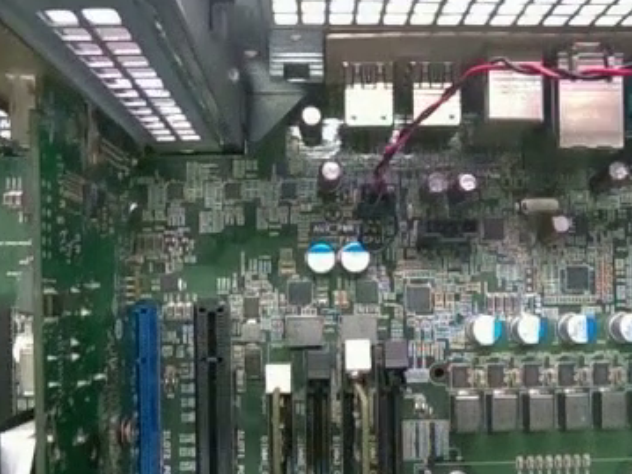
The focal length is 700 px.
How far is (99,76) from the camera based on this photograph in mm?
135

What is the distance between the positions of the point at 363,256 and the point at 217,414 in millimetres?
59

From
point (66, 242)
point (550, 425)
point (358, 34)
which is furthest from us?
point (550, 425)

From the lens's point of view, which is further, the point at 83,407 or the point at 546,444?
the point at 546,444

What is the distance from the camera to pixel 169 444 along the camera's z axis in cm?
19.3

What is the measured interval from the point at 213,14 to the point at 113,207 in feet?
0.169

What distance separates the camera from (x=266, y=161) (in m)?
0.201

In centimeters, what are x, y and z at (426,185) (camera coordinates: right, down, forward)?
(3.0, -1.3, 18.9)

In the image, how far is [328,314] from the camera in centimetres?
19.6

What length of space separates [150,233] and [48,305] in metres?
0.072

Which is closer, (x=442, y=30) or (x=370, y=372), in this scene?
(x=442, y=30)

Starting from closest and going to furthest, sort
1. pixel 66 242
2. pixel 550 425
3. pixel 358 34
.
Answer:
pixel 66 242
pixel 358 34
pixel 550 425

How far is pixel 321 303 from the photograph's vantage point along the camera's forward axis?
0.645ft

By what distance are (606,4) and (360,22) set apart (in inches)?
2.13

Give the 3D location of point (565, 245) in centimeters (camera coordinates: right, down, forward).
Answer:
(7.2, 0.3, 19.9)

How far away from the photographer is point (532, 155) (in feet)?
0.632

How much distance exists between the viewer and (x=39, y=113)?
131mm

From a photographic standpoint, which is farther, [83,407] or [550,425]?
[550,425]

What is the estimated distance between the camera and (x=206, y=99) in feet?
0.508

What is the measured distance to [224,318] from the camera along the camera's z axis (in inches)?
7.49

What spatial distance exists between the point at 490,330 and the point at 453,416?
0.087ft

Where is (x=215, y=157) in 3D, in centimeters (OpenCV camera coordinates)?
(-2.8, -2.2, 20.1)

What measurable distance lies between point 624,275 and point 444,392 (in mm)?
62
